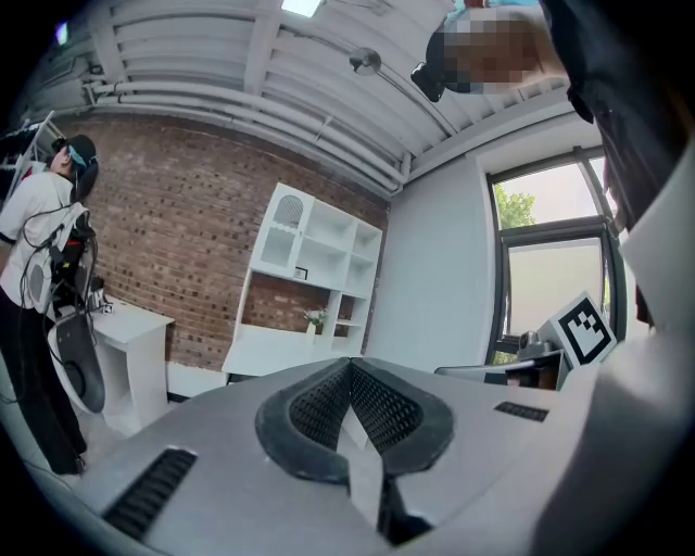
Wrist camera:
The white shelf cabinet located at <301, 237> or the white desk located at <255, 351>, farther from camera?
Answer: the white shelf cabinet
